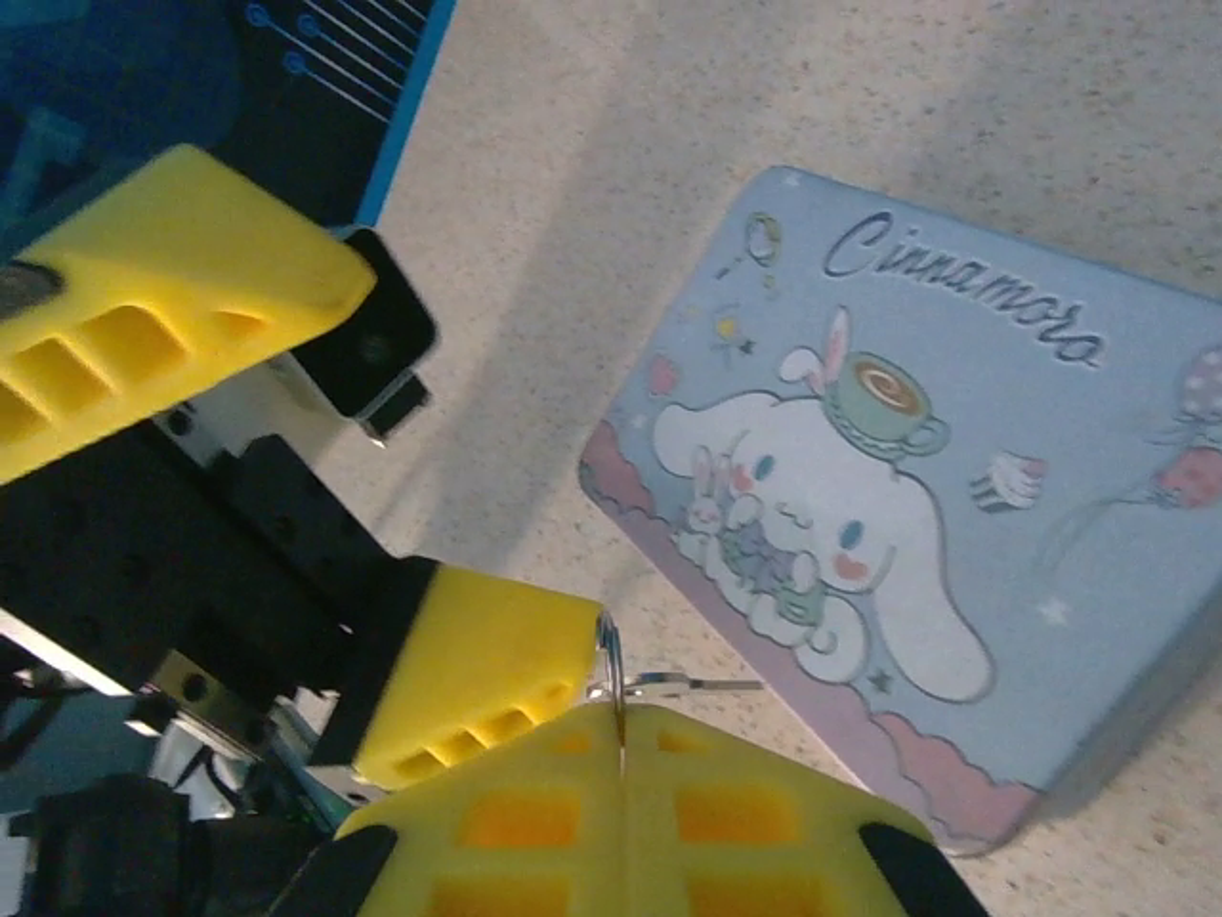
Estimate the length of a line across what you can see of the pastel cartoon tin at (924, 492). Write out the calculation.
Real size ≈ 12.7 cm
Opposite edges: (774, 687), (1100, 266)
Size in the image = √((1100 - 774)² + (687 - 266)²) = 532 px
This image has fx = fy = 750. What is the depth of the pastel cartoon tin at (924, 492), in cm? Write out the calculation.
Distance from the camera = focal length · real size / size in the image = 750 · 12.7 / 532 = 17.9 cm
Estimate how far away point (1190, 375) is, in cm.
15.0
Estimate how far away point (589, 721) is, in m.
0.085
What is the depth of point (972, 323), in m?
0.184
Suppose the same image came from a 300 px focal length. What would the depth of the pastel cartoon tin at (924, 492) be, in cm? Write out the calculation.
Distance from the camera = focal length · real size / size in the image = 300 · 12.7 / 532 = 7.2 cm
